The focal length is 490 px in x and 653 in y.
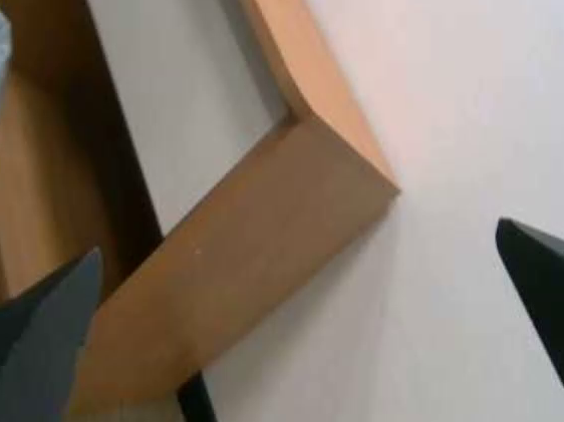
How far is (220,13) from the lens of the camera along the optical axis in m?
0.443

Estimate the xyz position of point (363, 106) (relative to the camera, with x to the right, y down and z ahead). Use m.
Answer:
(0.121, -0.117, 0.730)

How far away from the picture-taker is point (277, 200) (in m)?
0.491

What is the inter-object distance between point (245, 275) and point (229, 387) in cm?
26.1

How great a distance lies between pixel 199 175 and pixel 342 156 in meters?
0.147

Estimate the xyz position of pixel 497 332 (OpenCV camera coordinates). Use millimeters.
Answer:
(270, 114, 624)

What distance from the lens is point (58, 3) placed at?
668 millimetres

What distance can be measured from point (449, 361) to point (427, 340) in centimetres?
3.3

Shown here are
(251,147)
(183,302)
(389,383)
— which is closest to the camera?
(251,147)

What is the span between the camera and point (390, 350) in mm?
684

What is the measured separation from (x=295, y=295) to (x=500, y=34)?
1.308 ft

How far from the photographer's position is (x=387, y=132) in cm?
71.1

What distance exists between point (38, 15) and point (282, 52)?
0.454 meters

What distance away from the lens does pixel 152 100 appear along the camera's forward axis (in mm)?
479

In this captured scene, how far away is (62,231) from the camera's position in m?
0.649

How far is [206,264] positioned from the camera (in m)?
0.515

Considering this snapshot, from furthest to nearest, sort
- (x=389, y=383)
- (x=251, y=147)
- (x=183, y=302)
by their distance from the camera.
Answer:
(x=389, y=383), (x=183, y=302), (x=251, y=147)

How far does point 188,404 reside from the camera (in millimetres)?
822

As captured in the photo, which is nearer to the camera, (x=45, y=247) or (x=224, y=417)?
(x=45, y=247)

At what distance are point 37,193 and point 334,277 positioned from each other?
16.81 inches

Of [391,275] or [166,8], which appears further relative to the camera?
[391,275]

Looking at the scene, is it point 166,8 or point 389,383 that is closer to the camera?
point 166,8

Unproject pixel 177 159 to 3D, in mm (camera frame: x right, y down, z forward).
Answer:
(-100, -37, 458)
